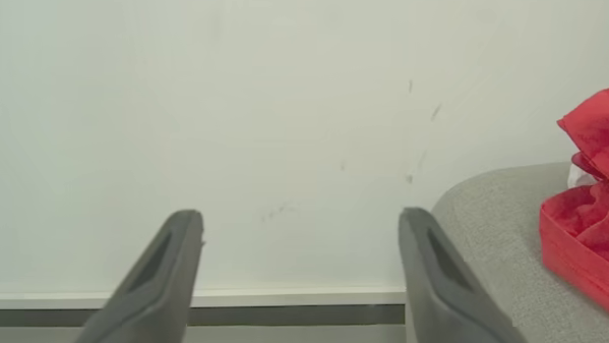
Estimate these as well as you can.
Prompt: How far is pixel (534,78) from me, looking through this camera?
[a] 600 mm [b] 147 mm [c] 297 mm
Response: [a]

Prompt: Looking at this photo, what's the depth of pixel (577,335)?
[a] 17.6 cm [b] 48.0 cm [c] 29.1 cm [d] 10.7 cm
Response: [c]

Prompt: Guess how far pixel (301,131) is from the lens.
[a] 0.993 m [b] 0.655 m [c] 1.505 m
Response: [b]

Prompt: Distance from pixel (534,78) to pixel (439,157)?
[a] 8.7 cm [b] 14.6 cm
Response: [b]

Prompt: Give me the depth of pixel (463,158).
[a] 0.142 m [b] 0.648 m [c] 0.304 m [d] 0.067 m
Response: [b]

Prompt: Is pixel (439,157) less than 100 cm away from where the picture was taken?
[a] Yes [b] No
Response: [a]

